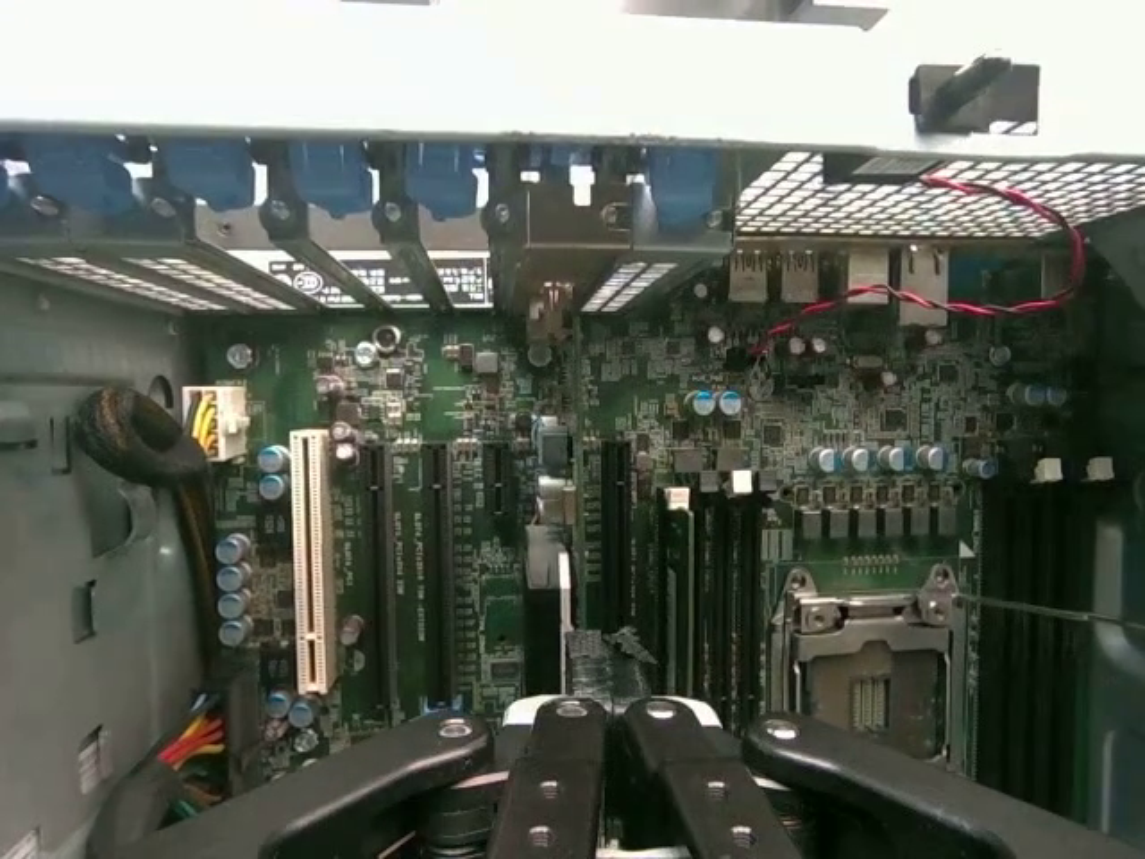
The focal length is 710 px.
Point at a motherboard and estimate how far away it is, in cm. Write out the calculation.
Position in the image: (677, 484)
Edges: (216, 524), (978, 520)
Apparent size = √((978 − 216)² + (524 − 520)²) = 762 px
Physical size ≈ 27.2 cm
Distance = focal length × physical size / apparent size = 710 × 27.2 / 762 = 25.3 cm
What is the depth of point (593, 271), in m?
0.16
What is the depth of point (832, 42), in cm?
9.5
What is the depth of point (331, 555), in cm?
23.7
